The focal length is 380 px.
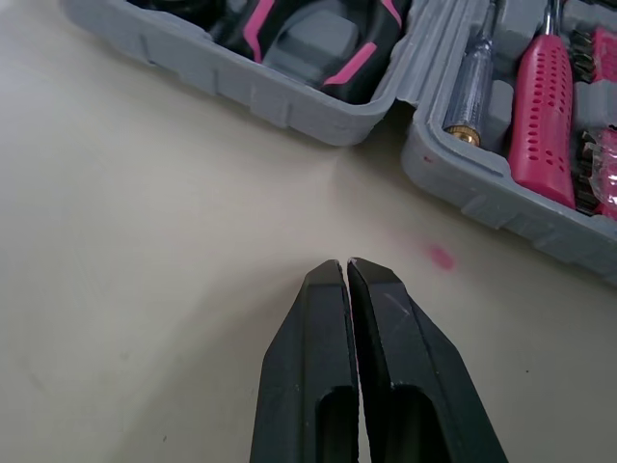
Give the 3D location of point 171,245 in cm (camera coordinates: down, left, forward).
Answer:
(0.3, 3.7, 9.8)

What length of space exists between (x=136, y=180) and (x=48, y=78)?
4.2 cm

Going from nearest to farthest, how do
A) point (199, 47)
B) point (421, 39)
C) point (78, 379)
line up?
point (78, 379)
point (199, 47)
point (421, 39)

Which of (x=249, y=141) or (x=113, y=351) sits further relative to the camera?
(x=249, y=141)

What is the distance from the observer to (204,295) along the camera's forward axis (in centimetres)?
9.4

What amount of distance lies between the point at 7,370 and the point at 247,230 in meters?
0.06

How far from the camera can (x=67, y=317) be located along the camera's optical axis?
3.35 inches

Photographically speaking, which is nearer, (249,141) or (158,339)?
(158,339)

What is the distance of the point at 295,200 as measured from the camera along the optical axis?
0.363 feet

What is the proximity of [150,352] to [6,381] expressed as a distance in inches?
1.09

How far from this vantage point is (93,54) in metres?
0.12

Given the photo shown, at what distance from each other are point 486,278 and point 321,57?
0.308 feet

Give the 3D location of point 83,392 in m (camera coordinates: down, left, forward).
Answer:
(0.033, 0.048, 0.079)

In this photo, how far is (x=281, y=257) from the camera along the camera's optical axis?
103mm

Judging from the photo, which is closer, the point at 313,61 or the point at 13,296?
the point at 13,296

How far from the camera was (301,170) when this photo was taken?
0.12 metres

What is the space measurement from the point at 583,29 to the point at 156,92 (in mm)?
192

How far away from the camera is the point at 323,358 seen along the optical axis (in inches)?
2.46

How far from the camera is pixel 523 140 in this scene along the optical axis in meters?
0.13

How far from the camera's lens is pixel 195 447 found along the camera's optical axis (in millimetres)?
79

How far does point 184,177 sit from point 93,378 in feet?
0.18

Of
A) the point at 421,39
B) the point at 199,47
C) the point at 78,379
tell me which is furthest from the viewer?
the point at 421,39

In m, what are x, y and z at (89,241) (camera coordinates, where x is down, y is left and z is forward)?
(0.002, 0.056, 0.094)
